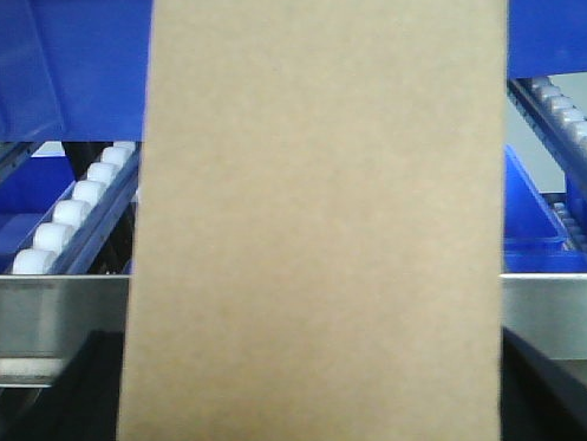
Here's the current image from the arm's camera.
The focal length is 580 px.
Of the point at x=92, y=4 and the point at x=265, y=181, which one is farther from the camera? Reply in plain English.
The point at x=92, y=4 sits farther back.
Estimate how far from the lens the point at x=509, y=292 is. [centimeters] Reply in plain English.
Its depth is about 35.3 cm.
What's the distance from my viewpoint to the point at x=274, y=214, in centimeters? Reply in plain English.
Roughly 7.9 cm from the viewpoint.
